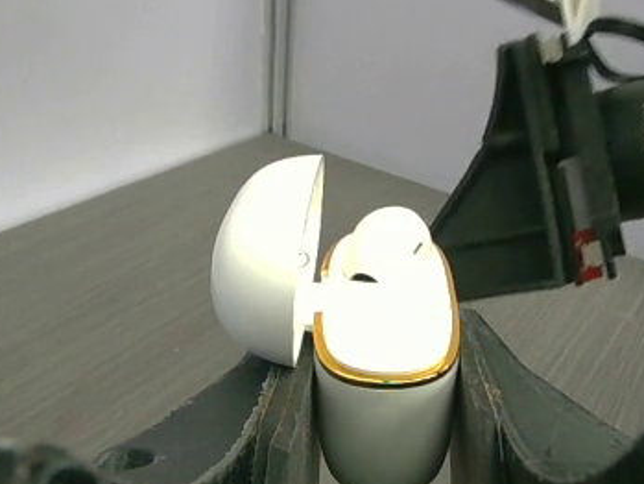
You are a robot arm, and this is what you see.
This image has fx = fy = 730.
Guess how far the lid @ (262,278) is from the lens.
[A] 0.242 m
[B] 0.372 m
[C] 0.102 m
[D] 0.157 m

[C]

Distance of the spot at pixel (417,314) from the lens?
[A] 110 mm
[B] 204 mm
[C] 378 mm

[A]

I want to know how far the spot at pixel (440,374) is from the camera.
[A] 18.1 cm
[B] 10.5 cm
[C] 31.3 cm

[B]

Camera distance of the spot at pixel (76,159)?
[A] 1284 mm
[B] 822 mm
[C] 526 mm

[B]

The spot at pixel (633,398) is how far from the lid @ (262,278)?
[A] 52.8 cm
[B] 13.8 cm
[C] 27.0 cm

[A]

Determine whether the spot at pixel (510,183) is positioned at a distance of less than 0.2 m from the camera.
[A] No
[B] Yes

[A]

